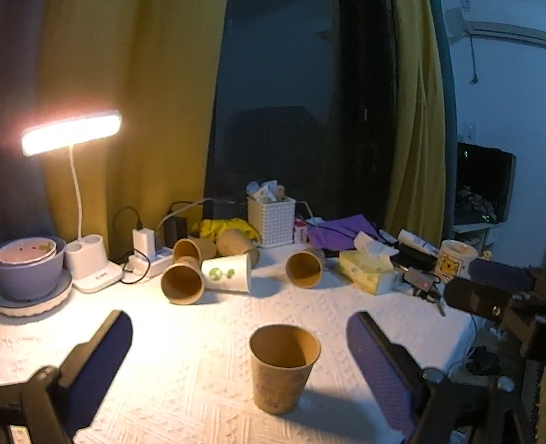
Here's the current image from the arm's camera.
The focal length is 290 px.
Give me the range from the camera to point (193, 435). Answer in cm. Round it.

22 cm.

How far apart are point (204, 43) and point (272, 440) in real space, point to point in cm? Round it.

68 cm.

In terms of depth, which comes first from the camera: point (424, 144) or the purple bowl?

The purple bowl.

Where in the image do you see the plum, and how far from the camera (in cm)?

Not in this picture.

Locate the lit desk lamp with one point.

(75, 135)

